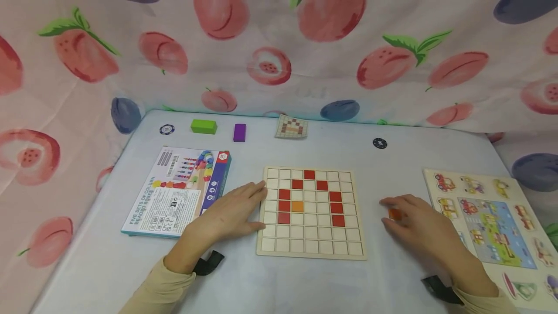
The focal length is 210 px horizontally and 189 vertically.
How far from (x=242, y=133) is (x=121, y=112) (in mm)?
303

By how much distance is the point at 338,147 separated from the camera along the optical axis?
0.57m

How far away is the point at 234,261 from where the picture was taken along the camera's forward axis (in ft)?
1.34

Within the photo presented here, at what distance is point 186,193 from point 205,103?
0.28m

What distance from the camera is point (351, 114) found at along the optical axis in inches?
22.85

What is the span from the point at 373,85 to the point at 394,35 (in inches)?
4.76

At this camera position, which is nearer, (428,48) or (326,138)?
(428,48)

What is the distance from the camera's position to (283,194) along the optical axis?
1.595 ft

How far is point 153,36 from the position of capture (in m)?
0.41

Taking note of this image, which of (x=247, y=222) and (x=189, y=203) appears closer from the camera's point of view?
(x=247, y=222)

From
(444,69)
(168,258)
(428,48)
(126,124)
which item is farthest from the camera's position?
(126,124)

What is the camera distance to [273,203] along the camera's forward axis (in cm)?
47.2

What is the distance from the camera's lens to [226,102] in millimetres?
565

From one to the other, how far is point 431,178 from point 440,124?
0.20 m

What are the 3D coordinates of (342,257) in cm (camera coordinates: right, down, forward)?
(12.9, 22.1, 41.9)

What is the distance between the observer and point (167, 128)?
0.58m

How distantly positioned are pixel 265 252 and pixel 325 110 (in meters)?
0.41

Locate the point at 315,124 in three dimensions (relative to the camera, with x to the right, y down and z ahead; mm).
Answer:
(110, -108, 612)

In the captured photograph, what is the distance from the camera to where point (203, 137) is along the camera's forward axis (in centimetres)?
57.0

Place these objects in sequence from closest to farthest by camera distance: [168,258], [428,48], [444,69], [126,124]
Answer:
[168,258] < [428,48] < [444,69] < [126,124]

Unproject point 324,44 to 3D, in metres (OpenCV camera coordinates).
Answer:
(0.089, -0.237, 0.393)

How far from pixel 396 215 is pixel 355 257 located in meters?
0.14

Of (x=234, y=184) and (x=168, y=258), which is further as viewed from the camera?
(x=234, y=184)
